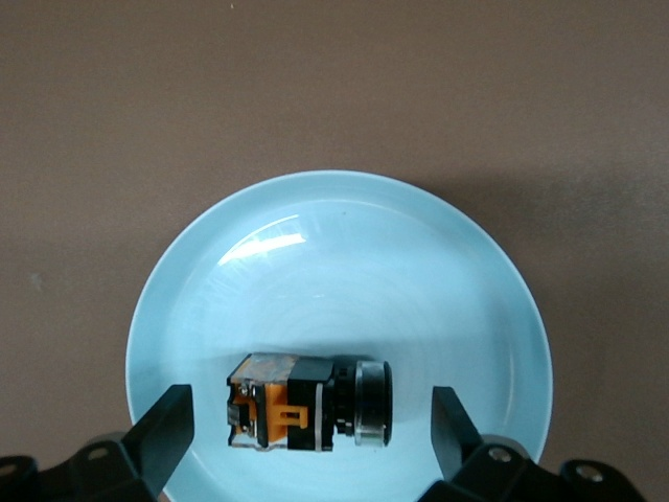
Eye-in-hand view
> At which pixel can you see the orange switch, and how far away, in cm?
(284, 405), 15.9 centimeters
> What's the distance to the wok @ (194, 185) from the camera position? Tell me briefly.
I don't see a wok.
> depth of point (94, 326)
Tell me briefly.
Around 20.2 centimeters.
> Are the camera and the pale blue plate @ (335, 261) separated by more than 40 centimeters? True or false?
False.
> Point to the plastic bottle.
I can't spot any plastic bottle.
